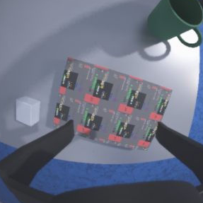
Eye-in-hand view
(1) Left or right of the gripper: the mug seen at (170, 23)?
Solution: right
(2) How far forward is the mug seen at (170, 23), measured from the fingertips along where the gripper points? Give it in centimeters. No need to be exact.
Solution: 4 centimeters
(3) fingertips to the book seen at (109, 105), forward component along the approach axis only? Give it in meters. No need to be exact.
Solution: 0.08 meters
